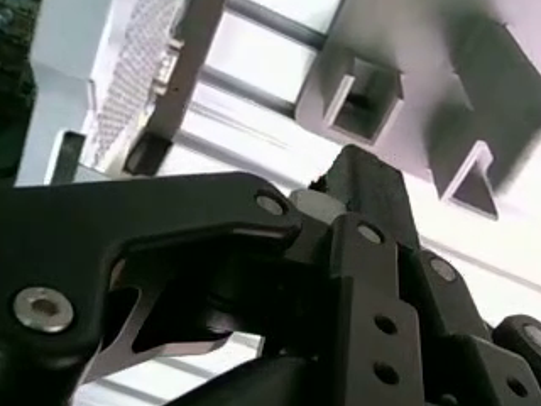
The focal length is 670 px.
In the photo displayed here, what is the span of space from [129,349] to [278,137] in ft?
0.89

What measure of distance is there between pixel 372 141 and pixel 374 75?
37 millimetres

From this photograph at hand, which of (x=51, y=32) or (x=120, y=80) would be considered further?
(x=120, y=80)

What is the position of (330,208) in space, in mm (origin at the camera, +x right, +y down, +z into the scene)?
(13, 1, 138)

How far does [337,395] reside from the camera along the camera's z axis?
7.7 centimetres

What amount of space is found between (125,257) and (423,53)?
0.27m

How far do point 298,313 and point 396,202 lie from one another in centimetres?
4.7

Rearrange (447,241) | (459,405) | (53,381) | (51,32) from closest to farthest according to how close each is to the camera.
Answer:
1. (53,381)
2. (459,405)
3. (51,32)
4. (447,241)

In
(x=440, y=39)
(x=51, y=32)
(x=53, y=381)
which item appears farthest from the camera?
(x=440, y=39)

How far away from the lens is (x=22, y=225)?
0.09 metres

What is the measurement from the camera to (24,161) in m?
0.21

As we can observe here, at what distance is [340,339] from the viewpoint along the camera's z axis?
0.09 metres

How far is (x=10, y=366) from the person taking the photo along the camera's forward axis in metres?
0.07

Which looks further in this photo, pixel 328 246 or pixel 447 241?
pixel 447 241

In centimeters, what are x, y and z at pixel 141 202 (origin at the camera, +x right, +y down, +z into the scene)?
(-1.9, 0.0, 10.3)

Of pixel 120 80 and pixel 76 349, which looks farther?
pixel 120 80

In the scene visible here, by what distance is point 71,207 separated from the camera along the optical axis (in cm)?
9.5

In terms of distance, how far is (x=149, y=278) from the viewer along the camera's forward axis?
102mm

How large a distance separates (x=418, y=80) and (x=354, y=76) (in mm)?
53

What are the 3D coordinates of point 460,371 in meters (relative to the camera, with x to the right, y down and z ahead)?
(0.029, 0.025, 0.099)

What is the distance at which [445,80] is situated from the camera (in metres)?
0.34

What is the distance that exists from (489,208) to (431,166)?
0.04 m

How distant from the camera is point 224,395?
0.08m
